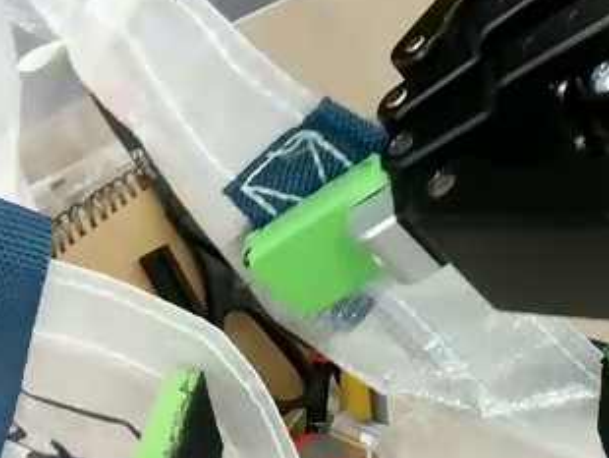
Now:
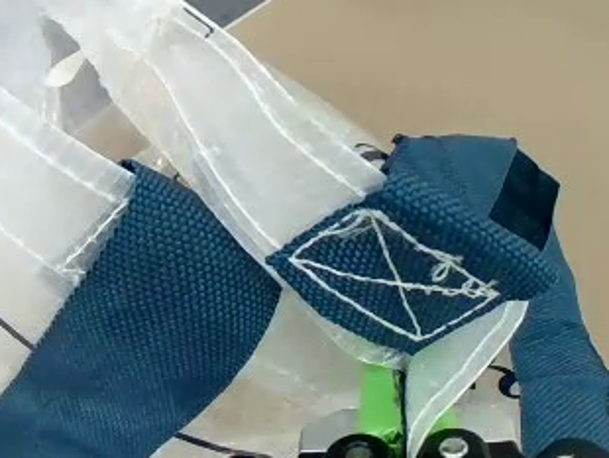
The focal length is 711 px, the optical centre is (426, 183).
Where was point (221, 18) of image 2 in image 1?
hidden
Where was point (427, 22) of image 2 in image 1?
[346, 73]
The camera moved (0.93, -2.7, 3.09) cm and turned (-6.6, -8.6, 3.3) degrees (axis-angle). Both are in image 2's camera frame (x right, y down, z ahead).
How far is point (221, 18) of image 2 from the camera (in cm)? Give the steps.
Same point in image 1: hidden, so can't triangulate
Depth ~ 133.6 cm
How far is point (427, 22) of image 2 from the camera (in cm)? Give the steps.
Same point in image 1: (346, 73)
Lens distortion: small
Corrected for the turn = (346, 73) rotated by (6.6, 8.6, -3.3) degrees = (444, -10)
Disparity in y = -10 - 22 = -32 px
Pixels from centre = -10 - 183 = -193 px
Depth = (focal length * move down - pixels from centre * move ahead) / disparity = (711 * (-2.7) - (-193) * 3.09) / (-32) = (-1919.7 - (-596.37)) / (-32) = -1323.33 / (-32) = 41.4 cm
